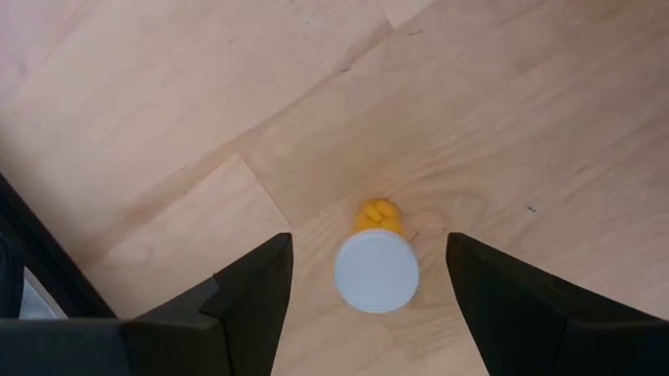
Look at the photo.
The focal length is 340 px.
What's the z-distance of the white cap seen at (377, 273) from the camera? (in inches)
About 4.0 inches.
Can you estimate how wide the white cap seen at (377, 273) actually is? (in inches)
About 1.0 inches.
